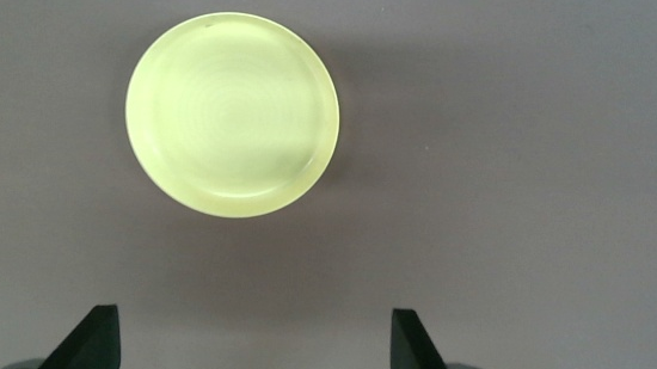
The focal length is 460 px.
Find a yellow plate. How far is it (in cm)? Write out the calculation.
Pixel: (232, 111)
Endpoints: (126, 115), (338, 115)
Size in pixels = 338 − 126 = 212 px
True size ≈ 18.7 cm
Distance from the camera = focal length × true size / size in pixels = 460 × 18.7 / 212 = 40.6 cm
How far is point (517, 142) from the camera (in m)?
0.427
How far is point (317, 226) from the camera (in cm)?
45.6
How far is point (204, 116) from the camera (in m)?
0.416
